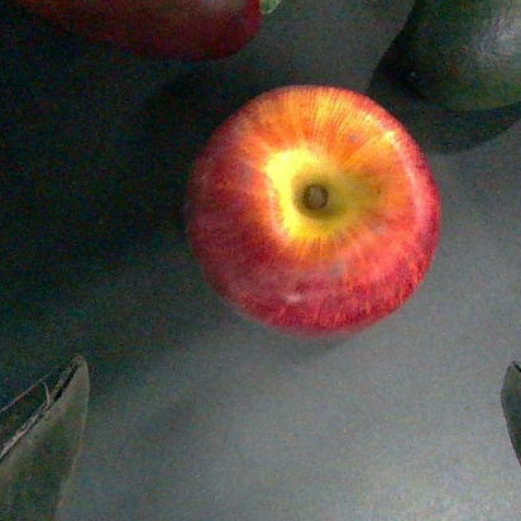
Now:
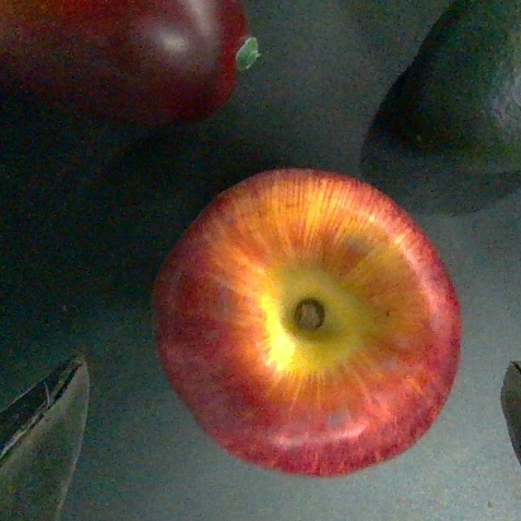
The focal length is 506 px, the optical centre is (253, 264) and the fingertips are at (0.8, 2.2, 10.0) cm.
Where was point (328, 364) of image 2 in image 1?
[329, 231]
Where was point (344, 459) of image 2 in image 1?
[340, 308]
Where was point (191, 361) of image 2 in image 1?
[218, 226]
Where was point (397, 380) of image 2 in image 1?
[385, 242]
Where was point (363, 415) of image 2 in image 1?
[357, 271]
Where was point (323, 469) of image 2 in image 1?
[322, 318]
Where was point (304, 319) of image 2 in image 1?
[311, 198]
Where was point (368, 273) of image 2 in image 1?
[364, 159]
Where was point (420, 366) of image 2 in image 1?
[404, 233]
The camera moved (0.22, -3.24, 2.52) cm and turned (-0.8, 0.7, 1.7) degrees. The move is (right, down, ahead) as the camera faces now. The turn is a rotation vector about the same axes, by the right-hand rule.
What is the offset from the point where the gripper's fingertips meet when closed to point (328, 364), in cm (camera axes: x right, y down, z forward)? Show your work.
Match in image 1: (329, 231)
Lens distortion: small
Corrected for the turn = (329, 231) rotated by (0.8, -0.7, -1.7) degrees = (322, 222)
Parallax in y = 222 - 364 = -142 px
Pixels from centre = 222 - 264 = -42 px
Depth = (focal length · move down - pixels from centre · move ahead) / parallax = (506 · (-3.24) - (-42) · 2.52) / (-142) = (-1639.44 - (-105.84)) / (-142) = -1533.6 / (-142) = 10.8 cm
Right of the camera = (x - centre x) · depth / focal length = (328 - 253) · 10.8 / 506 = 1.6 cm
Down from the camera = (y - centre y) · depth / focal length = (364 - 264) · 10.8 / 506 = 2.1 cm
From the fingertips = (right, down, depth) - fingertips = (1.6, 2.1, 10.8) - (0.8, 2.2, 10.0) = (0.8, -0.1, 0.8) cm
Between the fingers? maybe
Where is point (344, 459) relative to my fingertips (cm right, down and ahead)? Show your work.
Match in image 1: (340, 308)
Lens distortion: small
Corrected for the turn = (340, 308) rotated by (0.8, -0.7, -1.7) degrees = (335, 298)
Parallax in y = 298 - 459 = -161 px
Pixels from centre = 298 - 264 = 34 px
Depth = (focal length · move down - pixels from centre · move ahead) / parallax = (506 · (-3.24) - 34 · 2.52) / (-161) = (-1639.44 - 85.68) / (-161) = -1725.12 / (-161) = 10.7 cm
Right of the camera = (x - centre x) · depth / focal length = (344 - 253) · 10.7 / 506 = 1.9 cm
Down from the camera = (y - centre y) · depth / focal length = (459 - 264) · 10.7 / 506 = 4.1 cm
From the fingertips = (right, down, depth) - fingertips = (1.9, 4.1, 10.7) - (0.8, 2.2, 10.0) = (1.1, 1.9, 0.7) cm
Between the fingers? no
